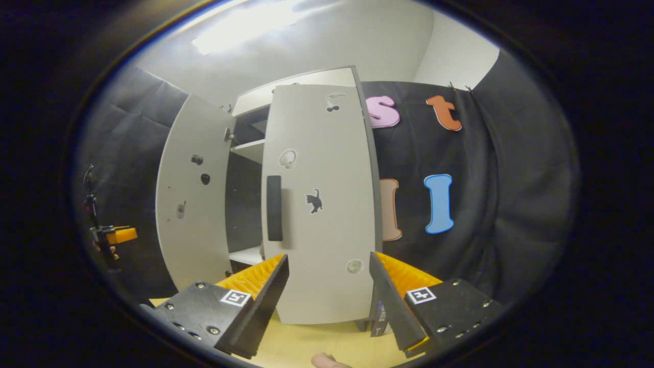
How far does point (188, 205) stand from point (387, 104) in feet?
3.144

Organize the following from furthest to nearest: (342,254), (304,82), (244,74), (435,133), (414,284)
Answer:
(244,74) > (435,133) > (304,82) > (342,254) > (414,284)

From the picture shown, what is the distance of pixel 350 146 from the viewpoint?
0.377 meters

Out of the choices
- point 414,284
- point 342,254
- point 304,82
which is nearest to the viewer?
point 414,284

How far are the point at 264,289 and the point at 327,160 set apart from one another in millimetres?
328

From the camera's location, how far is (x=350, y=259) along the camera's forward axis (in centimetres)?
33.5

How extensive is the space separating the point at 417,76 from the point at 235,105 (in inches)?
81.44

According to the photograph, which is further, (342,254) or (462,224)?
(462,224)

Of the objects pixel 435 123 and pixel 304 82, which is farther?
pixel 435 123

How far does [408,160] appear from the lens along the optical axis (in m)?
0.666

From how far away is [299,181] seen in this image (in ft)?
1.204

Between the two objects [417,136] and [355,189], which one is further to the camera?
[417,136]

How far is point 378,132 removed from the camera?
704 mm

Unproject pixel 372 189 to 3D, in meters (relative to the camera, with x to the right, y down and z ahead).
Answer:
(0.099, 0.005, 0.358)

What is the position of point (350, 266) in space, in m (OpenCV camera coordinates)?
(0.051, 0.203, 0.332)

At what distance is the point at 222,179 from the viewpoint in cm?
47.6

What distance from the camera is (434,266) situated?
0.611 meters

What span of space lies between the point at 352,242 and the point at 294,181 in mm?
203

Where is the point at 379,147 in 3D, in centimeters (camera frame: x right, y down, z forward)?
(23.6, -20.9, 69.7)

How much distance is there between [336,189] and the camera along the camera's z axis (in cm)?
36.2

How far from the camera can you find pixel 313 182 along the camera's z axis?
36.6 cm

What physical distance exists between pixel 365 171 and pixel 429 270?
0.722m

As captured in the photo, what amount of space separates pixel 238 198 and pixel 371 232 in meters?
0.505
